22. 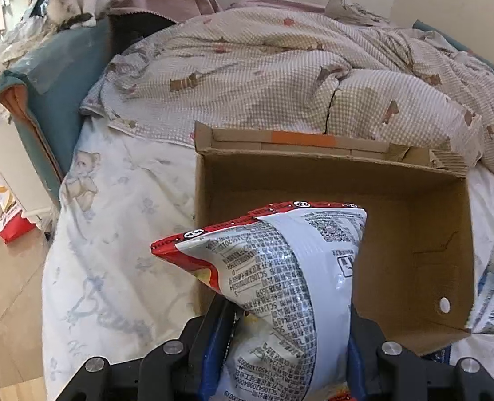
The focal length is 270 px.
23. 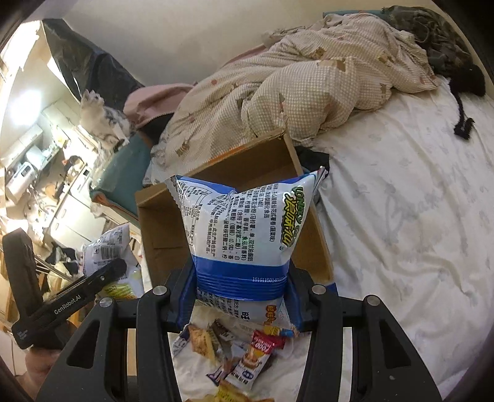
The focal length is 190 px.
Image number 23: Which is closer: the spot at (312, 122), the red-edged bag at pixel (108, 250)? red-edged bag at pixel (108, 250)
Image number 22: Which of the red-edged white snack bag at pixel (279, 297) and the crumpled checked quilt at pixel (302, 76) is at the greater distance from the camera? crumpled checked quilt
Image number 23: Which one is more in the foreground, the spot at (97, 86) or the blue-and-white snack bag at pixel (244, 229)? blue-and-white snack bag at pixel (244, 229)
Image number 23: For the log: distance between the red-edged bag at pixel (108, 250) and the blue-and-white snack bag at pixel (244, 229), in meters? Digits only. 0.183
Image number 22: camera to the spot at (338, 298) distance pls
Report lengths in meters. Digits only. 0.076
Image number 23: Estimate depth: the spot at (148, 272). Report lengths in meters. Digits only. 0.288
